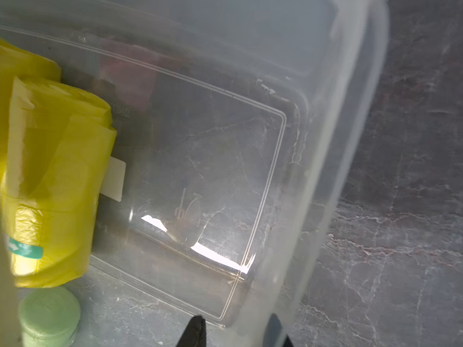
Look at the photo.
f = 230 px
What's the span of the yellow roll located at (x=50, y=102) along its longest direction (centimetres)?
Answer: It comes to about 12.7 centimeters.
